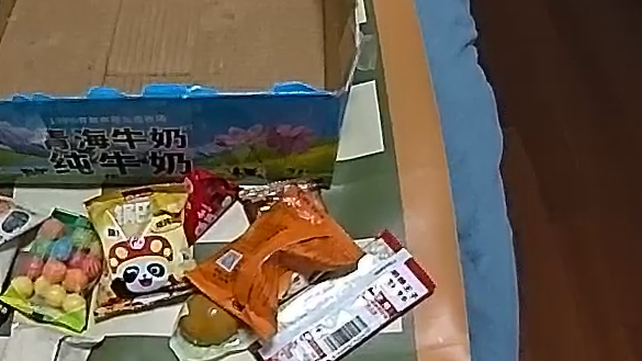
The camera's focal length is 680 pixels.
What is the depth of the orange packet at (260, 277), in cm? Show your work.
True span: about 10.3 cm
Endpoints: (221, 311), (331, 218)
Span in pixels = sqrt((331 - 221)^2 + (311 - 218)^2) = 144 px
Distance = focal length * true span / span in pixels = 680 * 10.3 / 144 = 48.6 cm
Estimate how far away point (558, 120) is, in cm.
166.5
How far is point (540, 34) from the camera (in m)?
1.858
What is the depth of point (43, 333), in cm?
47.9
